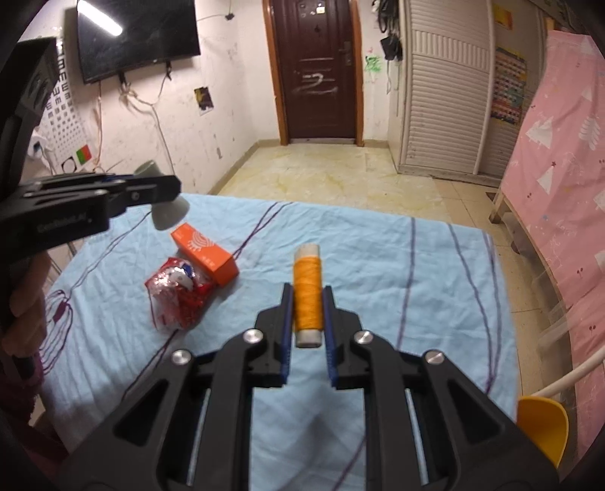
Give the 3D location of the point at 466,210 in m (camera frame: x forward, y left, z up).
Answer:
(1.420, -1.174, 0.200)

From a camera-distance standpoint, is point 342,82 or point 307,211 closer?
point 307,211

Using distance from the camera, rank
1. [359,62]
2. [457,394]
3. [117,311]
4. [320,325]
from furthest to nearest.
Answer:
1. [359,62]
2. [117,311]
3. [320,325]
4. [457,394]

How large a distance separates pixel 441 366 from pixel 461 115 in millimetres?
2005

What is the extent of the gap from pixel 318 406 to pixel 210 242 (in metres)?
0.170

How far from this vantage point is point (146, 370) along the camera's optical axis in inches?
5.36

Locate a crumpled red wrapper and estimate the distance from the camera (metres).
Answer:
(178, 298), 0.166 metres

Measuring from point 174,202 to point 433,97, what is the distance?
187.6 cm

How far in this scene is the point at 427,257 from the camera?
0.662 ft

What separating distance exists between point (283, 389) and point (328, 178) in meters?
1.812

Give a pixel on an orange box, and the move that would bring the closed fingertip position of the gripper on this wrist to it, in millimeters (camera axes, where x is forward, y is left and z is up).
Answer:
[206,253], offset (72, 93, 22)

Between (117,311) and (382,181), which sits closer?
(117,311)

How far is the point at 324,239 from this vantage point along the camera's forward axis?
234mm

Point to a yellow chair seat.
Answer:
[540, 427]

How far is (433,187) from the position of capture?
165.2 centimetres

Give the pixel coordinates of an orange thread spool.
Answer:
(307, 298)

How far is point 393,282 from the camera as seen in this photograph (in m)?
0.188

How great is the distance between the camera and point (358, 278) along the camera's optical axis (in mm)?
196

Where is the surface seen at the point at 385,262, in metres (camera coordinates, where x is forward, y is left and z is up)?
(0.204, -0.072, -0.022)

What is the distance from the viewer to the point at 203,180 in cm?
162.3

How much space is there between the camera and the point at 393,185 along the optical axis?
1.701 meters
